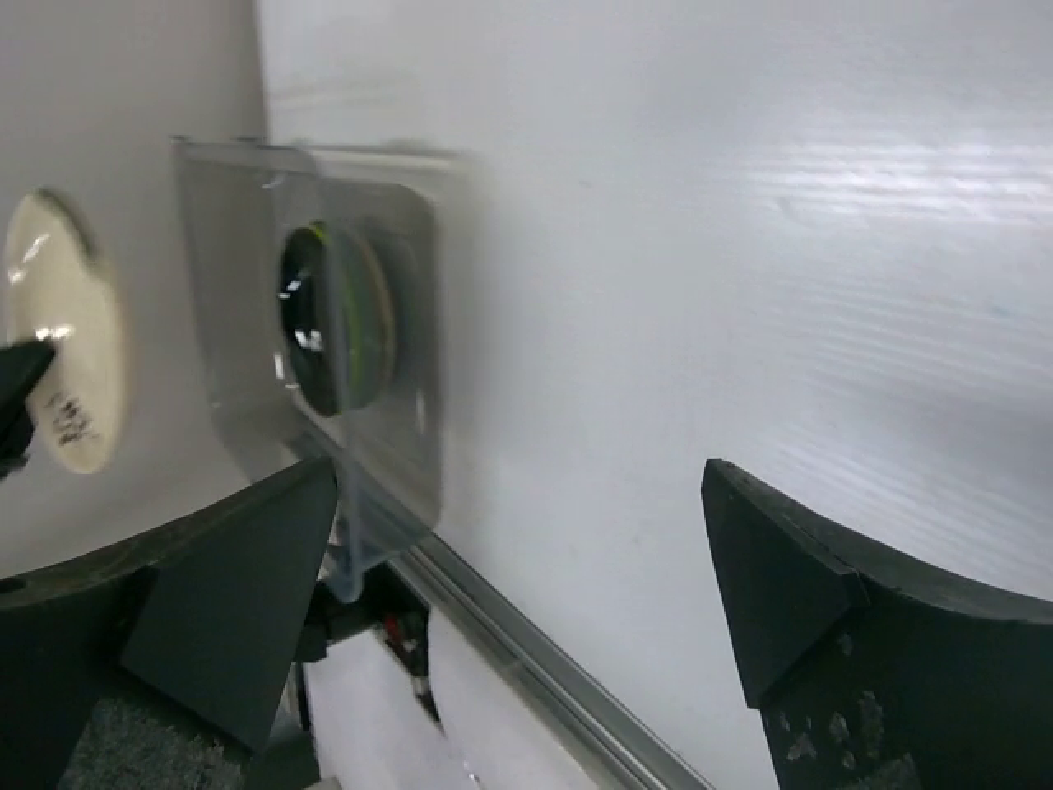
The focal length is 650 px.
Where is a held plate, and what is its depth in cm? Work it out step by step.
Pixel: (66, 356)
Endpoints: (48, 193), (83, 472)
Span in pixels = sqrt((83 - 48)^2 + (472 - 193)^2) = 281 px
Actual span: about 15.2 cm
Depth = focal length * actual span / span in pixels = 650 * 15.2 / 281 = 35.2 cm
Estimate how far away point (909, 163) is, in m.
0.197
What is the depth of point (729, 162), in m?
0.248
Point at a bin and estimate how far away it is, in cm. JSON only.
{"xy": [247, 247], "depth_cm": 70.2}
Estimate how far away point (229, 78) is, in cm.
68.7
